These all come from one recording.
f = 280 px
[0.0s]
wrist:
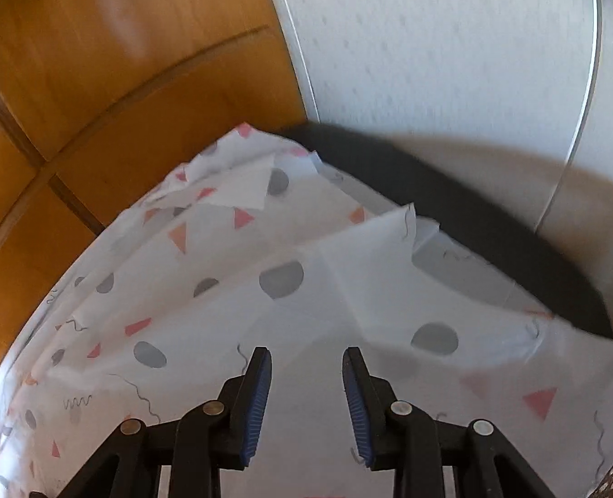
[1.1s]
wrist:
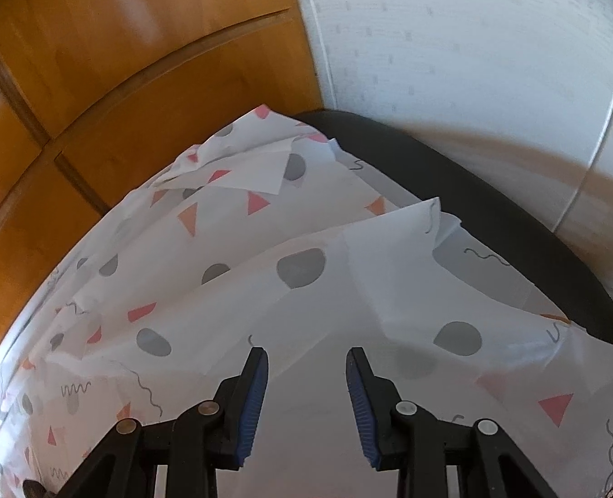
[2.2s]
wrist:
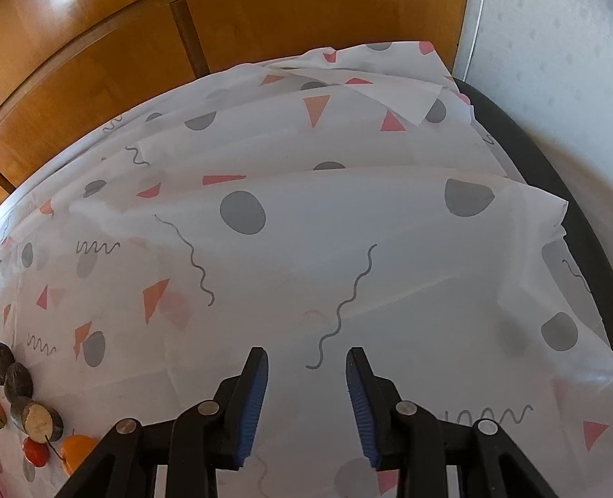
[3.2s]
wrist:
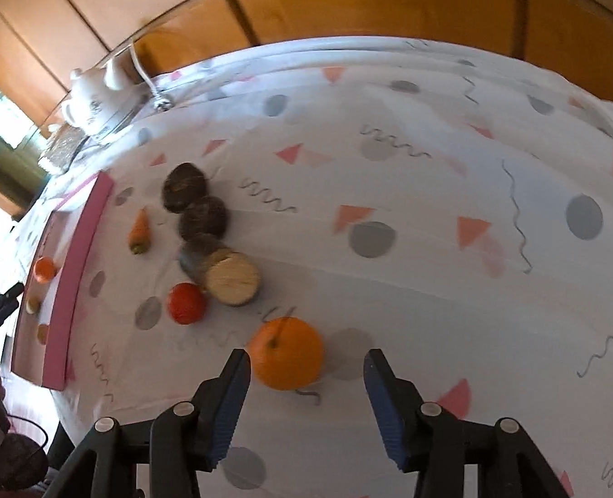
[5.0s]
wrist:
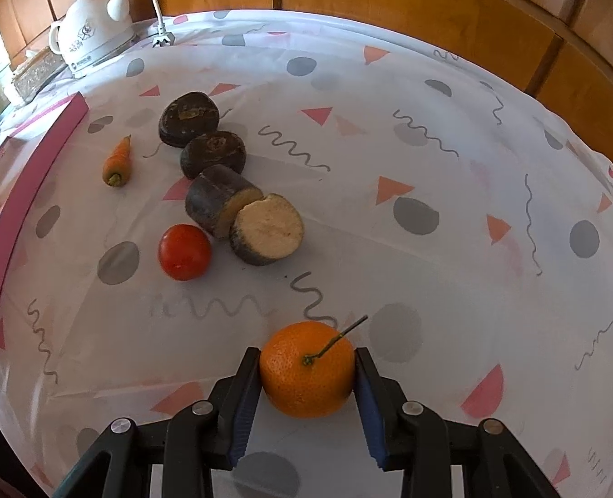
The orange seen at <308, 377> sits 0.09 m from the camera.
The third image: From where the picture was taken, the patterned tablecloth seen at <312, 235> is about 0.17 m away.
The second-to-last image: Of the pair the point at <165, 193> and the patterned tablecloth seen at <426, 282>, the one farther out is the point at <165, 193>.
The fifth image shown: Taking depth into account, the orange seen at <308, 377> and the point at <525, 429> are 0.15 m apart.
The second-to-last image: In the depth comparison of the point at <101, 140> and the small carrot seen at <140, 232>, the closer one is the small carrot seen at <140, 232>.
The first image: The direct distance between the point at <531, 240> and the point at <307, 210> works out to 0.24 m.
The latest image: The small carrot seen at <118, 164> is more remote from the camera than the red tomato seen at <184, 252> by 0.04 m.
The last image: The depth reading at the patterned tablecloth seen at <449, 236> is 0.16 m.
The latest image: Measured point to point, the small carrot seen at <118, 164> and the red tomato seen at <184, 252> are 0.11 m apart.
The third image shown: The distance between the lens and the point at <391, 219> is 0.16 m.
